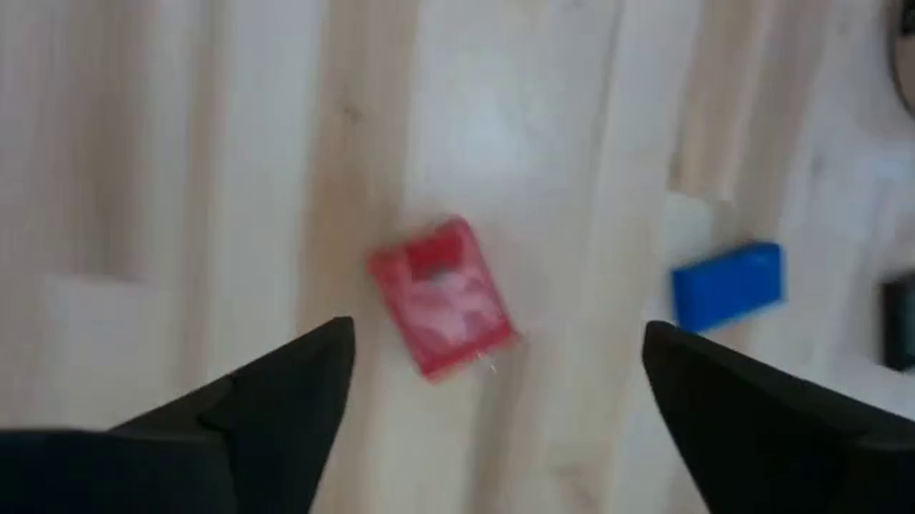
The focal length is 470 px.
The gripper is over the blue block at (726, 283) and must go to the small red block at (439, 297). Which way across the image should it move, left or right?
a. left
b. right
a
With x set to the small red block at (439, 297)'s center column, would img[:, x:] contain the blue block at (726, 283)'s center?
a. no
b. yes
b
